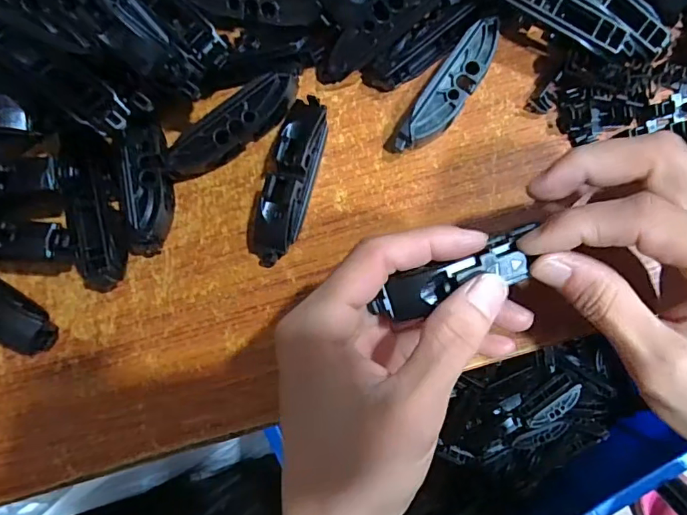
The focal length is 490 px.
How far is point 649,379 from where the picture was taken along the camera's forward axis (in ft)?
0.477

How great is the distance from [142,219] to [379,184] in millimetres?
113

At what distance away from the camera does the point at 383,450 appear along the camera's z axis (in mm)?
146

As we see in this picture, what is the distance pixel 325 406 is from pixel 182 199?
15.1cm

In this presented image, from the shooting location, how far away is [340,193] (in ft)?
0.812

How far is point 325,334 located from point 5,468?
0.197 metres

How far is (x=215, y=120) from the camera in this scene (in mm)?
247

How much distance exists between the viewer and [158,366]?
0.835 ft

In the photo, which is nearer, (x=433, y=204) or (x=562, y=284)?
(x=562, y=284)

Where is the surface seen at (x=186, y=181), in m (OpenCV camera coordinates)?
(-0.076, -0.038, 0.264)

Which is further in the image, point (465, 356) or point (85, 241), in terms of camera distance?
point (85, 241)

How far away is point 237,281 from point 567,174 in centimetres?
16.3

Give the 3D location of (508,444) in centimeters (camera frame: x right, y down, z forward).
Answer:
(20.2, 22.9, 56.9)

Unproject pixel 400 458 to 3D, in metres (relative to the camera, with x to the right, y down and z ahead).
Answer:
(0.018, 0.061, 0.146)

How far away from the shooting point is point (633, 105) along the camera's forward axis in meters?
0.214

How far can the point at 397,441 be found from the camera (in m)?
0.145

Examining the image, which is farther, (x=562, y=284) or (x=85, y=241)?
(x=85, y=241)

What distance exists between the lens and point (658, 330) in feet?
0.471

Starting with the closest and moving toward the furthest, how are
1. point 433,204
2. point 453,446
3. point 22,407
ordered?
point 433,204 < point 22,407 < point 453,446

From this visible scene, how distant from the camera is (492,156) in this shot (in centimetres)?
23.3

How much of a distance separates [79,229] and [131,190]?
0.099 ft

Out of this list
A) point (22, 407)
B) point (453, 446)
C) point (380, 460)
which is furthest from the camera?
point (453, 446)

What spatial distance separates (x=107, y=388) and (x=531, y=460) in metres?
0.491
